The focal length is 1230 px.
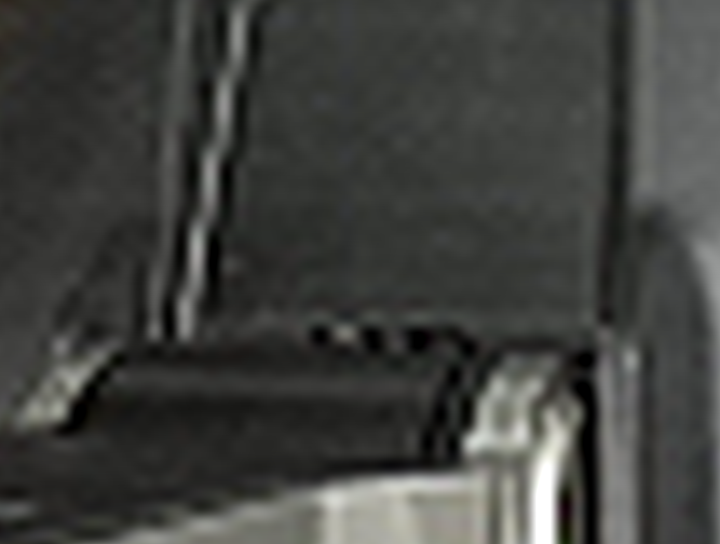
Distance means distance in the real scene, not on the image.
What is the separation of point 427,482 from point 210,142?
25.6 cm

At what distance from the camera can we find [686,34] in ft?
1.37

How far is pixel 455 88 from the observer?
491 mm

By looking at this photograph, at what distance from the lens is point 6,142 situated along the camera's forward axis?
54.1cm

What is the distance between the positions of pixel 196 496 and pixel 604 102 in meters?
0.28

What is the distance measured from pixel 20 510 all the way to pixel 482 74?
30.1 cm

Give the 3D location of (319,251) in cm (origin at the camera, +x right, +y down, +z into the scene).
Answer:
(-1.6, -0.9, 49.9)

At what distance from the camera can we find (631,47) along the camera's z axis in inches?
16.92

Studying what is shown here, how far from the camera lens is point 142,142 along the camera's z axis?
1.718 ft

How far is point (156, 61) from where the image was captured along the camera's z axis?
529mm

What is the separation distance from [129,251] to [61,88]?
0.278ft

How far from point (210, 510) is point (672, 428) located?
0.676 ft

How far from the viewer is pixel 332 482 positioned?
0.28m

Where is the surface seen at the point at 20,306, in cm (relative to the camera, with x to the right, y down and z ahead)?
(-14.1, 1.3, 52.2)

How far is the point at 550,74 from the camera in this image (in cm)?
47.5

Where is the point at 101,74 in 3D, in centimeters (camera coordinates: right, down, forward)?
(-11.2, -8.7, 53.5)

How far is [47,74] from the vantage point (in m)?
0.54

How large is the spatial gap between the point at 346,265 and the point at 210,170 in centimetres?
7.6
